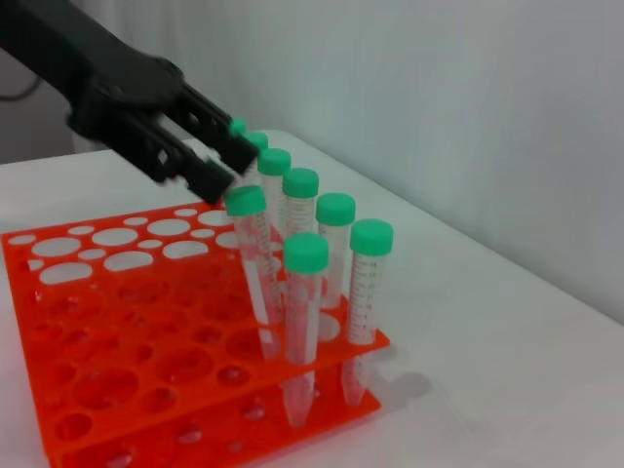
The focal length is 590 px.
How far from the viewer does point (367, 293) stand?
31.9cm

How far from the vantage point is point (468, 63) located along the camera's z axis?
54.3 centimetres

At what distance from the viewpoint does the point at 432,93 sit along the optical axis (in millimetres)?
589

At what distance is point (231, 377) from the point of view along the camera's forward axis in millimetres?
337

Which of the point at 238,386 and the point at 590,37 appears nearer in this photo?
the point at 238,386

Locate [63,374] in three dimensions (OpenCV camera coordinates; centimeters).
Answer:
(-14.4, 7.9, 33.7)

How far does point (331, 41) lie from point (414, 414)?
0.470 metres

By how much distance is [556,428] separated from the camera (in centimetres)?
37.4

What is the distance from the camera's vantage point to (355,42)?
0.662 metres

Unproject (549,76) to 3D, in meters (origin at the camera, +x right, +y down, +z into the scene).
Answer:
(0.187, -0.129, 0.482)

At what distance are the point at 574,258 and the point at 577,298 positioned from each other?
0.117 ft

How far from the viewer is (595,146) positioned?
0.468m

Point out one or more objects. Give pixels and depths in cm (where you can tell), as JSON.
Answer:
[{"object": "rack", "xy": [98, 293]}, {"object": "leaning tube", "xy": [255, 264], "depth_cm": 34.4}]

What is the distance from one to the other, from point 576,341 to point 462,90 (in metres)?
0.248

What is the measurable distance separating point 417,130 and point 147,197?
0.290 meters

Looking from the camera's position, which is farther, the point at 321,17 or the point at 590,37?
the point at 321,17

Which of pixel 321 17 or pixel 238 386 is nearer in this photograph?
pixel 238 386

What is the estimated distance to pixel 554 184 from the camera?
50.6 cm
